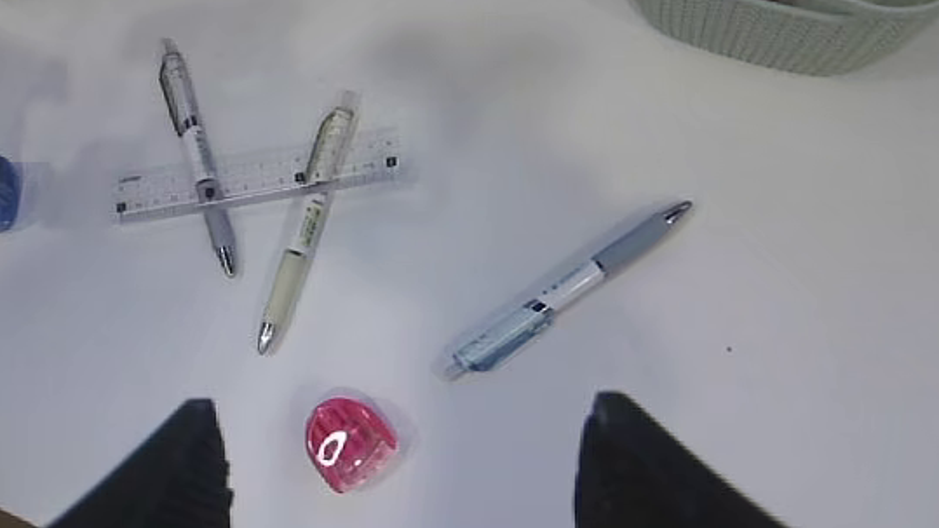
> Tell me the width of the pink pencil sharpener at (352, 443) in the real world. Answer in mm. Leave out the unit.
39
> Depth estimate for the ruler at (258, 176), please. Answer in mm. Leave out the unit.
463
